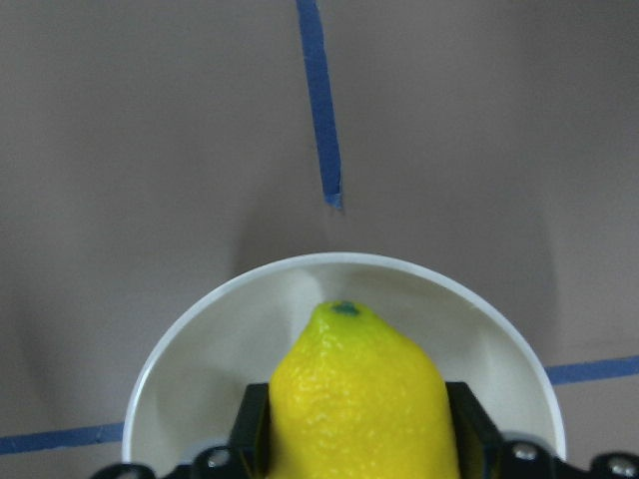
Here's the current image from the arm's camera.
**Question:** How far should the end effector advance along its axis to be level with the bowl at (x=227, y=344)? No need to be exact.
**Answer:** about 3 centimeters

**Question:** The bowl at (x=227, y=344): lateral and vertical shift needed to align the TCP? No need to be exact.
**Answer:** left by 5 centimeters, up by 1 centimeter

